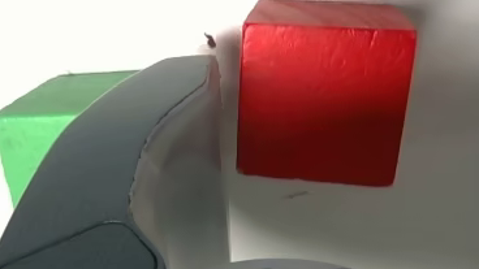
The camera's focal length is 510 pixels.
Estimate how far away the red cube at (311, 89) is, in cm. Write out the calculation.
Real span ≈ 4.0 cm
Edge pixels: (238, 83), (408, 98)
Apparent span = √((408 − 238)² + (98 − 83)²) = 171 px
Depth = focal length × real span ÷ apparent span = 510 × 4.0 ÷ 171 = 11.9 cm
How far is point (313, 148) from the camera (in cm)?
12.6
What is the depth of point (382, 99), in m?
0.119
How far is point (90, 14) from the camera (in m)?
0.165
